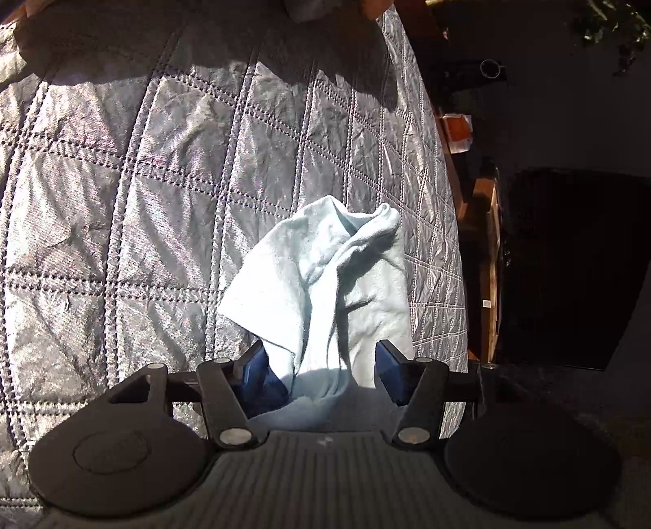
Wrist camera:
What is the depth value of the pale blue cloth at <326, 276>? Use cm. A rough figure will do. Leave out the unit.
16
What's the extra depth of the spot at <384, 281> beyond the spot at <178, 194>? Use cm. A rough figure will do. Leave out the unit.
8
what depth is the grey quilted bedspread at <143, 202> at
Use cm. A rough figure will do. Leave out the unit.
10
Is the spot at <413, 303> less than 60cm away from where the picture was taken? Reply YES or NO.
YES
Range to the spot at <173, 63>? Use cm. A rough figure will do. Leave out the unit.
10
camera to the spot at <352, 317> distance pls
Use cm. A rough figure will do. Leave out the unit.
19
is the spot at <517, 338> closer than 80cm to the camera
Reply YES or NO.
NO
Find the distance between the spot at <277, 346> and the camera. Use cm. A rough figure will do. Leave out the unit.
15
